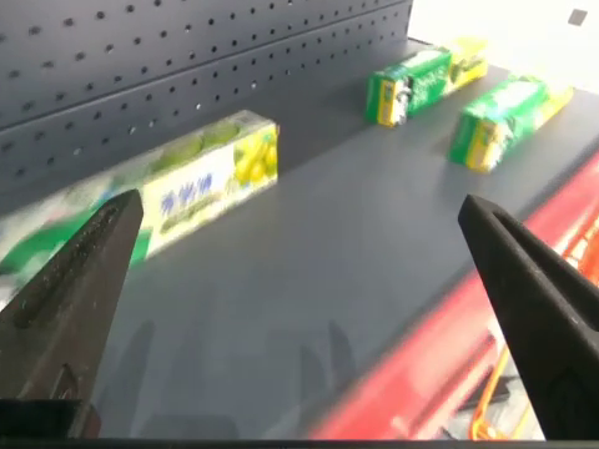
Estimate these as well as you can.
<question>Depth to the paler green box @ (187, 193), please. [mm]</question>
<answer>273 mm</answer>
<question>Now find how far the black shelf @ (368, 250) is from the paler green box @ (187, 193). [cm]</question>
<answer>12.9 cm</answer>
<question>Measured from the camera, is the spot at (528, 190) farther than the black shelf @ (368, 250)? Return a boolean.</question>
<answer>True</answer>
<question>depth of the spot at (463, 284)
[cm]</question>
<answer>26.7 cm</answer>
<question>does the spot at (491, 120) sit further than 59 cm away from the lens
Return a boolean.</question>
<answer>False</answer>
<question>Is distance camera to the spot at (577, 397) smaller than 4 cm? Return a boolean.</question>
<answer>False</answer>
